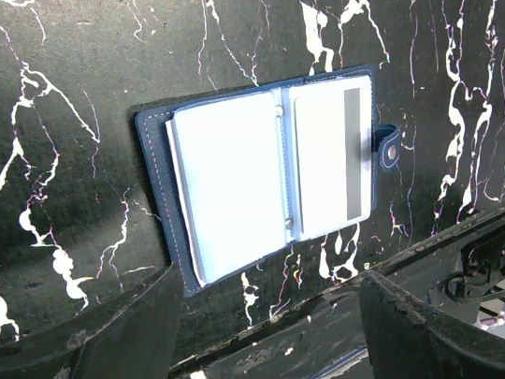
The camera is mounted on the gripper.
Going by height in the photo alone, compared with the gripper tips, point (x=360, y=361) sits lower.
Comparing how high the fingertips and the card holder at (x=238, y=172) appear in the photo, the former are lower.
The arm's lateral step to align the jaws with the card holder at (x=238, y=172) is 1.7cm to the left.
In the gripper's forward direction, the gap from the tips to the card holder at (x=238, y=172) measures 8.1cm.
